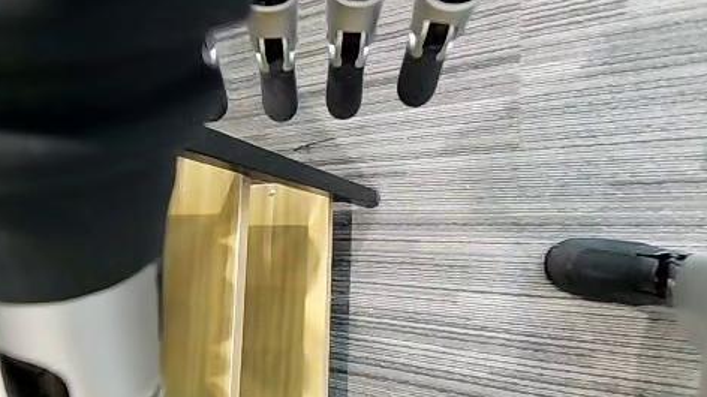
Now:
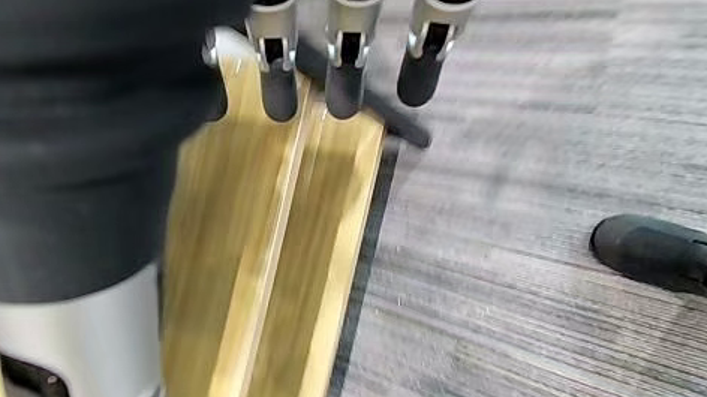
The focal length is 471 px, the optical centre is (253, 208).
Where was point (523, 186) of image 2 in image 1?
[472, 227]
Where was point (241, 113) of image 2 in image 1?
[185, 213]
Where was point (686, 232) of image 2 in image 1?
[629, 247]
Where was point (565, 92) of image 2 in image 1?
[488, 134]
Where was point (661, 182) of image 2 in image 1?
[594, 202]
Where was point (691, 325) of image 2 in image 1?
[659, 336]
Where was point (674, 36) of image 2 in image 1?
[574, 68]
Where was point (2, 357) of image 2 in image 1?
on the gripper
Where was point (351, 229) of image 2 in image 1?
[318, 299]
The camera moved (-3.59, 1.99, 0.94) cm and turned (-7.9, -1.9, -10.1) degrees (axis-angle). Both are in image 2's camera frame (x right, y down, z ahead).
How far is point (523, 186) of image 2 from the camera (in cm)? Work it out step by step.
Same point in image 1: (472, 227)
Lens distortion: small
Without the rotation = (472, 227) rotated by (7.9, 1.9, 10.1) degrees = (490, 202)
Disparity in x = 490 − 523 = -33 px
Pixels from centre = 490 − 253 = 237 px
Depth = (focal length × move right − pixels from centre × move ahead) / disparity = (471 × (-3.59) − 237 × 0.94) / (-33) = (-1690.89 − 222.78) / (-33) = -1913.67 / (-33) = 58.0 cm
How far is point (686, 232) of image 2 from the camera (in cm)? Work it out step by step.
Same point in image 1: (629, 247)
Lens distortion: small
Without the rotation = (629, 247) rotated by (7.9, 1.9, 10.1) degrees = (643, 250)
Disparity in x = 643 − 686 = -43 px
Pixels from centre = 643 − 253 = 390 px
Depth = (focal length × move right − pixels from centre × move ahead) / disparity = (471 × (-3.59) − 390 × 0.94) / (-43) = (-1690.89 − 366.6) / (-43) = -2057.49 / (-43) = 47.8 cm
